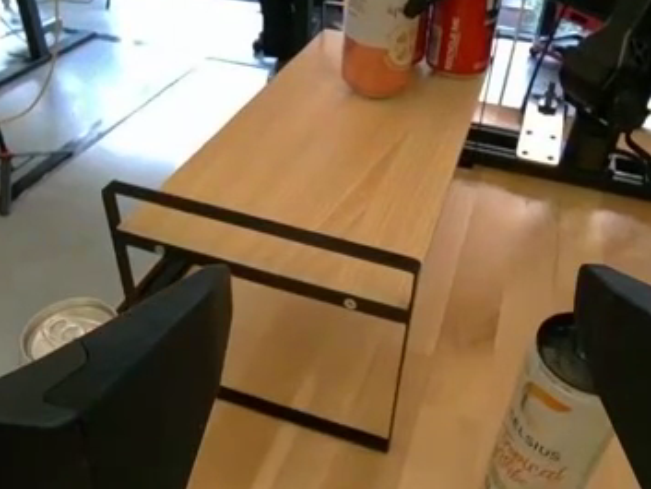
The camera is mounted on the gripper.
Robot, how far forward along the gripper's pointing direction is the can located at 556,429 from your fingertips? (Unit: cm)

15 cm

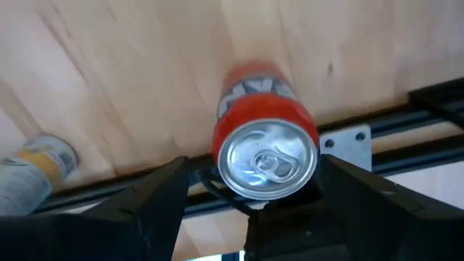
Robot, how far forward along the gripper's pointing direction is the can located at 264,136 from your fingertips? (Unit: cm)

1 cm

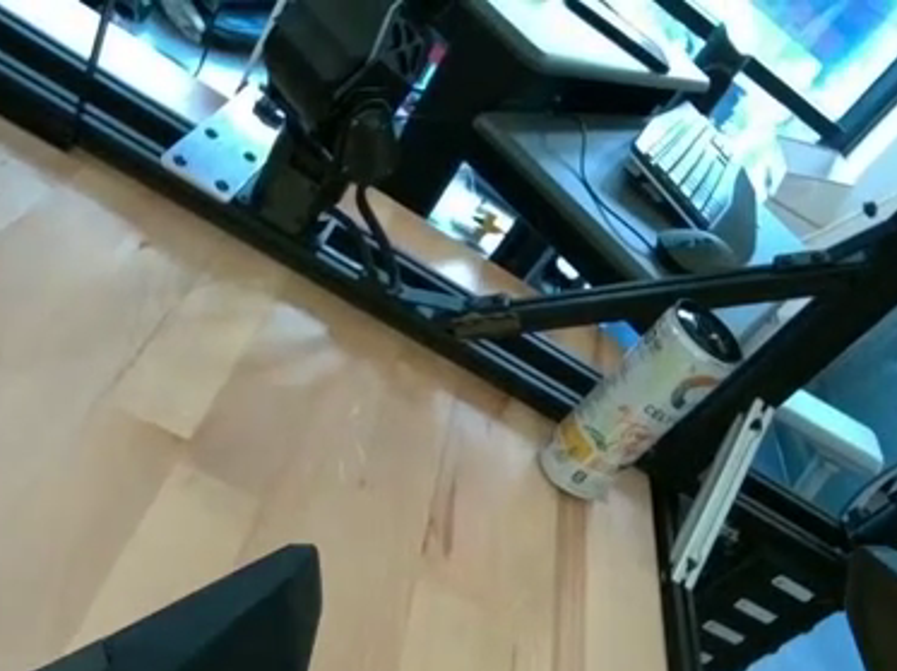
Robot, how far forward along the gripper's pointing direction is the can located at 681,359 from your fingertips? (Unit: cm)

38 cm

